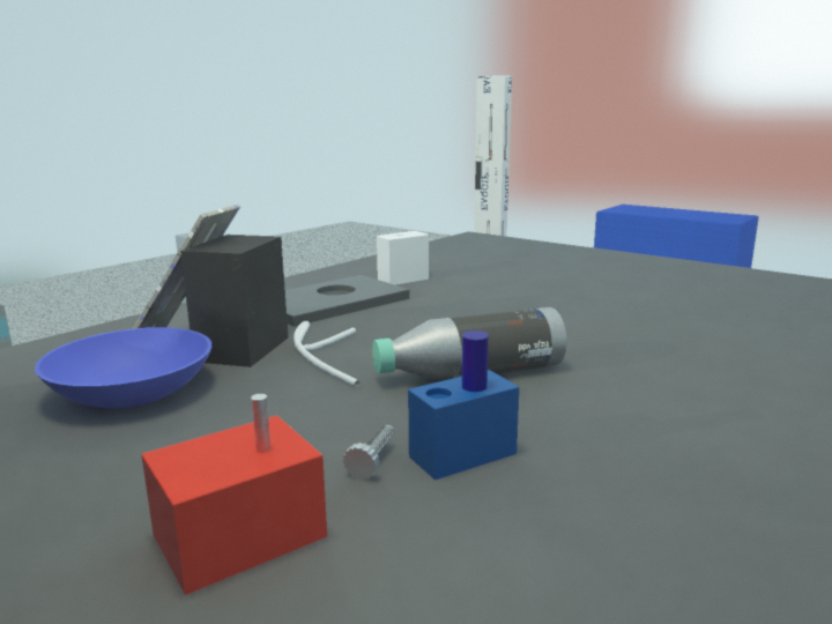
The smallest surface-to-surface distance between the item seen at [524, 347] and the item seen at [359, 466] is 9.4 centimetres.
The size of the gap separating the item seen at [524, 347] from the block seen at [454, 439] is 8.7 centimetres.
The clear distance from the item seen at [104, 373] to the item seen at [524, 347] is 14.1 centimetres.
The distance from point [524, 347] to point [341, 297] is 29.8 centimetres.
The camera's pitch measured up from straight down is 73°.
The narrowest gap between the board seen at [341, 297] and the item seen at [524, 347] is 18.4 centimetres.
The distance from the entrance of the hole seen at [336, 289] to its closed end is 0.8 centimetres.
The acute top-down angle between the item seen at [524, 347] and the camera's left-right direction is 17°.
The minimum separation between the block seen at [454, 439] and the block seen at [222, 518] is 8.6 centimetres.
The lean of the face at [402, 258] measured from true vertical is 0°.
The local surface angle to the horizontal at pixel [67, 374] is 47°.
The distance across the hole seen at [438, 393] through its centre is 1.8 centimetres.
